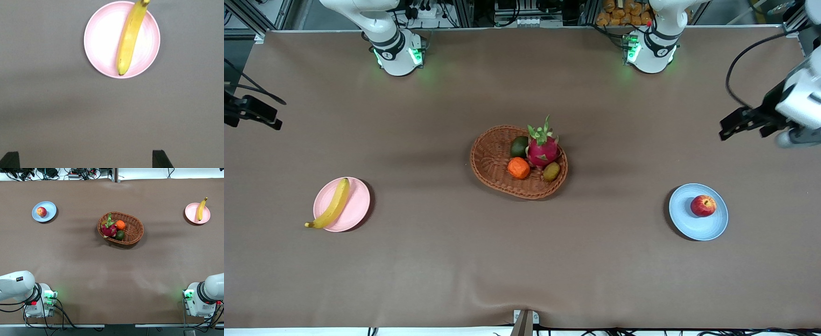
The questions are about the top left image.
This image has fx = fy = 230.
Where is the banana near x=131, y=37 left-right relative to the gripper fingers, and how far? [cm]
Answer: Should be 8.9 centimeters to the right.
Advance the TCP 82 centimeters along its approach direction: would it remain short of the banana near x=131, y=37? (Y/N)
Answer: N
